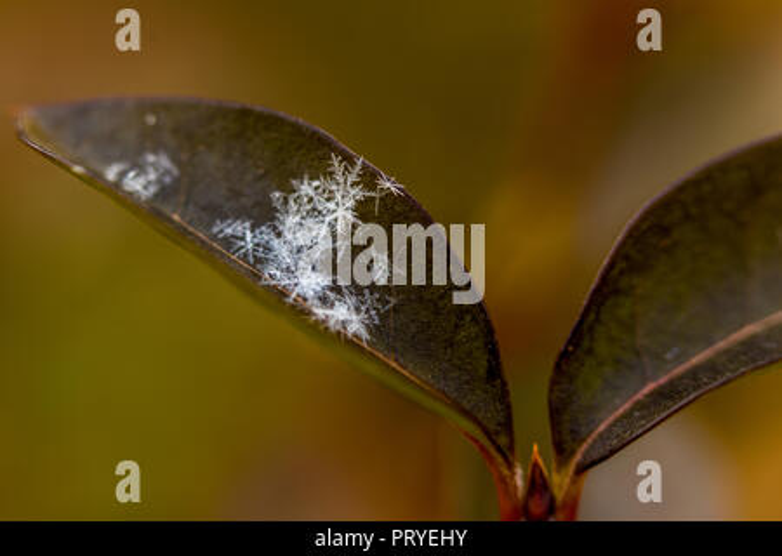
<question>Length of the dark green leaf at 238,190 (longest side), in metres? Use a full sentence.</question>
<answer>Judging from the image, the dark green leaf at 238,190 is about 0.025 m long.</answer>
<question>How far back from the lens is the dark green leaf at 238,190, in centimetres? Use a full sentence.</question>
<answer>The distance from the camera to the dark green leaf at 238,190 is 5.7 cm.</answer>
